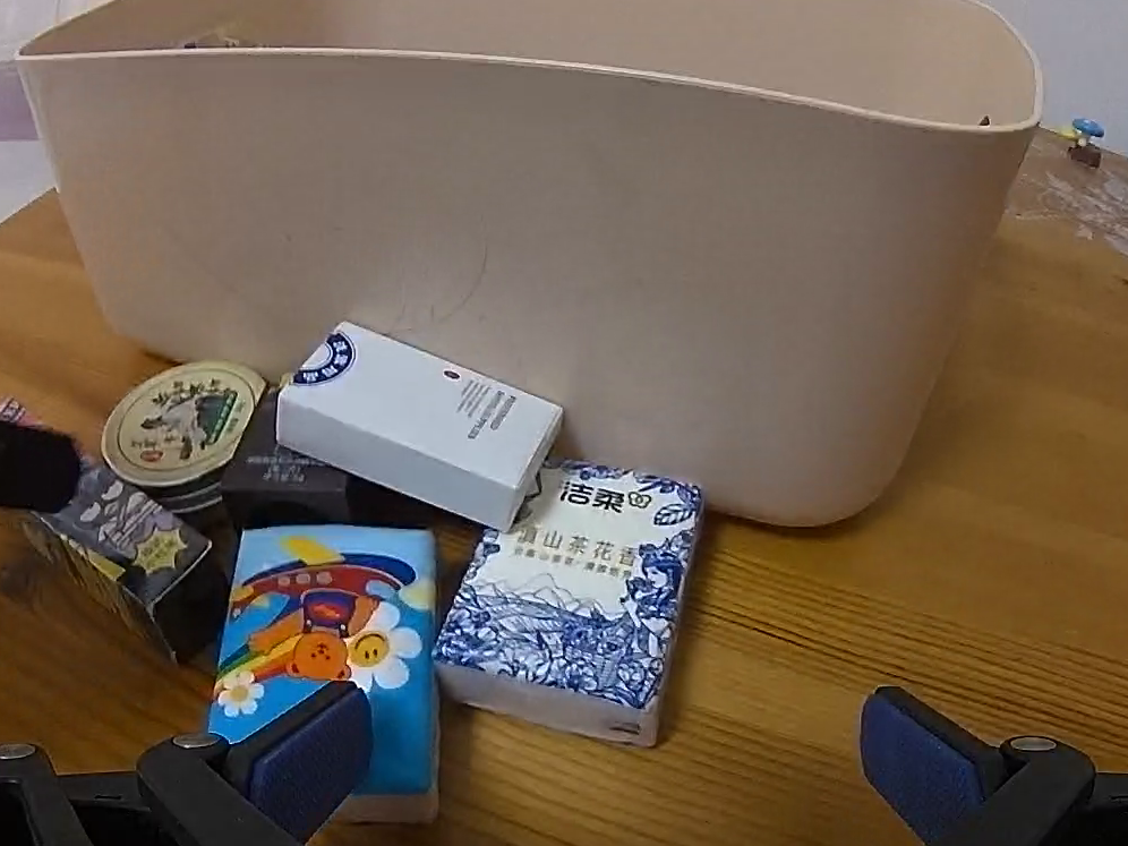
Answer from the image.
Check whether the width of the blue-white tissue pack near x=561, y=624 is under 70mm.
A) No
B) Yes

B

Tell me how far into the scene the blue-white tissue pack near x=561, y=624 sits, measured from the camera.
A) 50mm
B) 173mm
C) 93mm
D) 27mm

B

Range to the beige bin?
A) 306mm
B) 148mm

B

